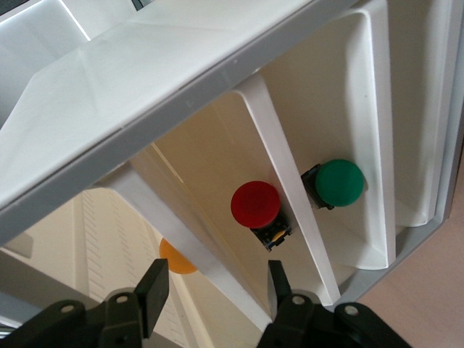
If the photo were rotated 180 degrees, which side of the green button at <338, 179> would the red button at <255, 203> be on, left or right?
Answer:
right
Does a push to the left in the image carry the green button at <338, 179> toward or away from the red button at <255, 203>?
Answer:
toward
